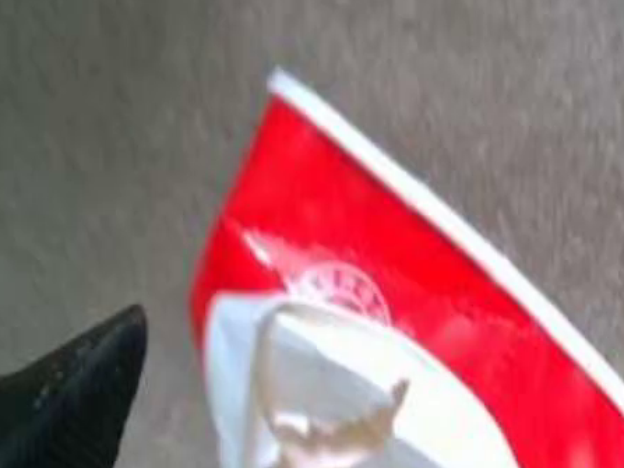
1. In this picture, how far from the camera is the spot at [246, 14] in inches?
9.7 inches
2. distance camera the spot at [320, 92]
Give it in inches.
9.5 inches
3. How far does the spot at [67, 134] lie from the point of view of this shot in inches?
9.4 inches
